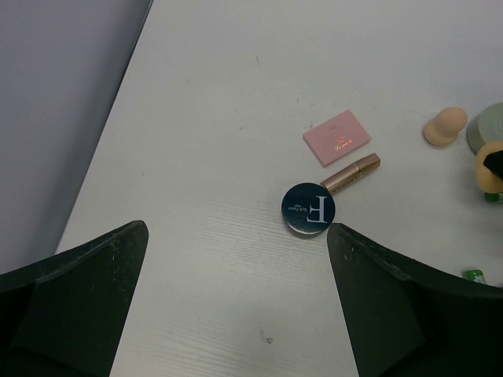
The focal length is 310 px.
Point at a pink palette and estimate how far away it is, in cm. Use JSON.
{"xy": [338, 137], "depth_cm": 40.2}
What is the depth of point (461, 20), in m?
0.451
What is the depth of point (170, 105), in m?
0.440
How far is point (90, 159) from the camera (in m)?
0.435
